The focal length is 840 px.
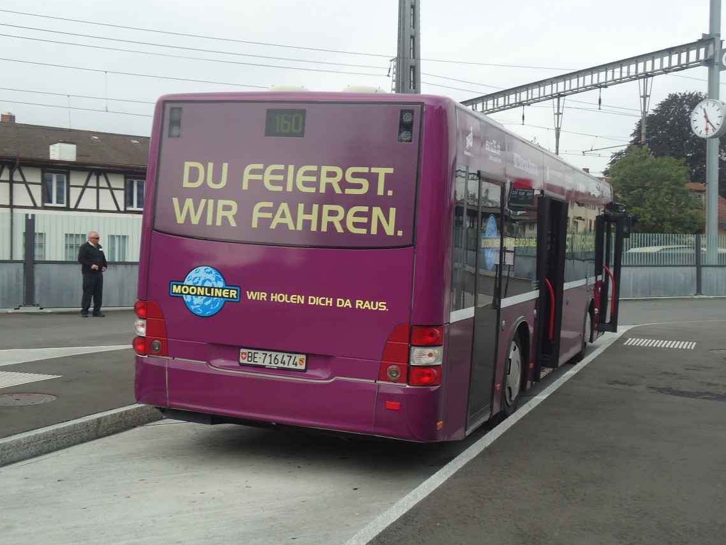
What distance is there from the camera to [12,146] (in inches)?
1832

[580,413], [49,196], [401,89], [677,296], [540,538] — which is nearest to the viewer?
[540,538]

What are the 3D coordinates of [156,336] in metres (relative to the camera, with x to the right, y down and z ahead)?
(-1.60, 0.49, 6.48)

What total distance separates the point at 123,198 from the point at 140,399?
42.6 m

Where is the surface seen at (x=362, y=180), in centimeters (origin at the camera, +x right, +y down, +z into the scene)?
(0, -65, 593)

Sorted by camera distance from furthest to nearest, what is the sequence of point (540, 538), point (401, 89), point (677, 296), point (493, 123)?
point (677, 296)
point (401, 89)
point (493, 123)
point (540, 538)

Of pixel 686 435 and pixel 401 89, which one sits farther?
pixel 401 89

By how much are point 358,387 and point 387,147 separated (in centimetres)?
169

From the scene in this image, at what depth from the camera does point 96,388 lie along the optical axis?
29.7ft

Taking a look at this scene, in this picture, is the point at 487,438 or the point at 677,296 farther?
the point at 677,296

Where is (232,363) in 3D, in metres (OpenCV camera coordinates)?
(-0.97, 0.68, 6.25)

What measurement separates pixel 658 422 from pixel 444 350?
12.2 ft

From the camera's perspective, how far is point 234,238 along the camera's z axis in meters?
6.22

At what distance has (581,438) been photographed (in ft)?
25.2

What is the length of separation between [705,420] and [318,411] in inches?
188

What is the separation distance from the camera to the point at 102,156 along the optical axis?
49559 millimetres

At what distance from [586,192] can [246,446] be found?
715cm

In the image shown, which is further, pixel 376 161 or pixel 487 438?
pixel 487 438

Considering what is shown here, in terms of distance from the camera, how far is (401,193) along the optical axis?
5833 millimetres

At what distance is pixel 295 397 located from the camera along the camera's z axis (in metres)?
6.04

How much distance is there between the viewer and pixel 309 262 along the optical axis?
6.03m

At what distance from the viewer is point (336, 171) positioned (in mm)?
5983

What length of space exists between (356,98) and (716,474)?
13.1 ft
